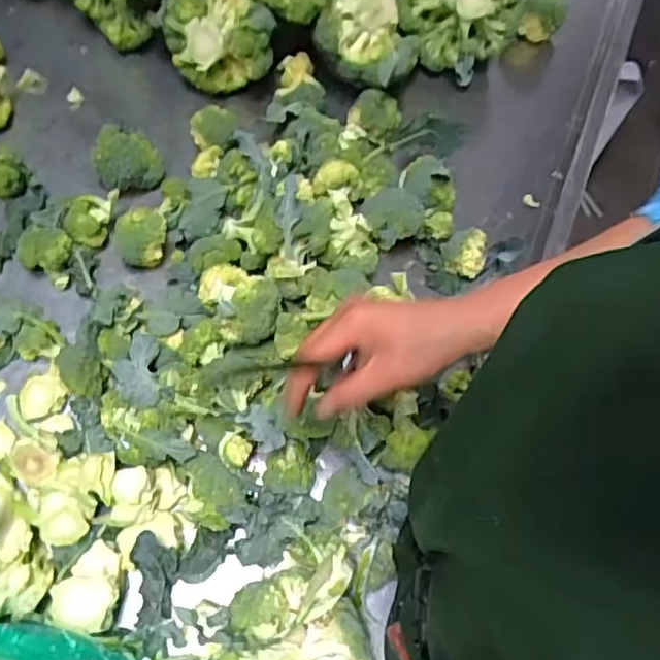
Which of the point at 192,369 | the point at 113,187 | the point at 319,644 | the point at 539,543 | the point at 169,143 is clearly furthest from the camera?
the point at 169,143

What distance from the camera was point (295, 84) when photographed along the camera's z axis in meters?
0.78

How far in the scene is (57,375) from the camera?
0.63 meters

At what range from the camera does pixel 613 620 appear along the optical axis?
0.725 ft

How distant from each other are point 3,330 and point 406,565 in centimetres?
44.8

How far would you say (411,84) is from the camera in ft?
2.72

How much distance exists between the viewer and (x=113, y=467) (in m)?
0.57

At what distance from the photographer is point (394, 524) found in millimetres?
591

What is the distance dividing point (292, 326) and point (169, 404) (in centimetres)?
14.1

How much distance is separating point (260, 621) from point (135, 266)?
0.39 meters

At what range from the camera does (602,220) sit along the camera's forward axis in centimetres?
178.6

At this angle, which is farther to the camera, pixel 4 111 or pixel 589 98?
pixel 589 98

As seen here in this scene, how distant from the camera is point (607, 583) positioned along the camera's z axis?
0.748ft

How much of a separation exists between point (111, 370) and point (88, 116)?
33.9 cm

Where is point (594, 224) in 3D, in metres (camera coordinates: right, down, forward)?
(0.665, -0.261, 1.772)

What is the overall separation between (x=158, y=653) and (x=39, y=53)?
0.71 meters

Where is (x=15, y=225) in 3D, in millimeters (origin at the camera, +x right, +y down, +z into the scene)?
(-345, -115, 696)

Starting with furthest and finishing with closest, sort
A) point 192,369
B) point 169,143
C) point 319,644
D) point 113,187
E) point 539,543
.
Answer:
point 169,143 → point 113,187 → point 192,369 → point 319,644 → point 539,543

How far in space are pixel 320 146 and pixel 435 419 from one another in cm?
31.4

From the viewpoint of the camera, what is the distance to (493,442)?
0.33 metres

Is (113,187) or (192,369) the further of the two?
(113,187)

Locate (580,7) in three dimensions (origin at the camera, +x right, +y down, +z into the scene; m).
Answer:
(0.311, -0.403, 0.906)

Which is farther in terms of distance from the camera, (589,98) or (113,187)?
(589,98)
